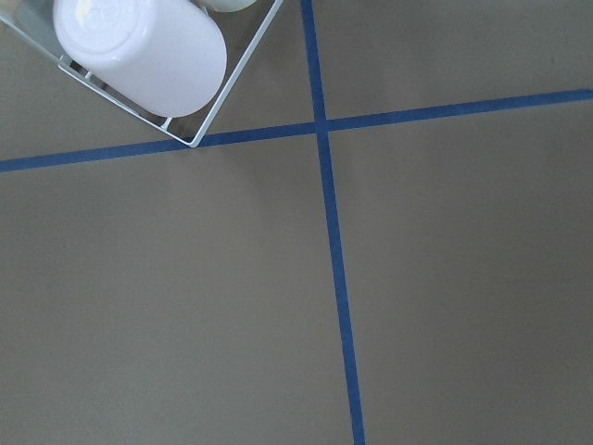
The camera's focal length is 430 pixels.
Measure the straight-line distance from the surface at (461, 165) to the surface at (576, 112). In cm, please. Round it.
11 centimeters
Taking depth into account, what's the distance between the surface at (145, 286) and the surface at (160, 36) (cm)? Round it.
23 centimeters
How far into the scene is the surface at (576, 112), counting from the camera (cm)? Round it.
38 centimeters
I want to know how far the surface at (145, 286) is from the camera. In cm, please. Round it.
38 centimeters
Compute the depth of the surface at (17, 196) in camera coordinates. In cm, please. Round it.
38 centimeters
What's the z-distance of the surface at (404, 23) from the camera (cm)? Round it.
38 centimeters
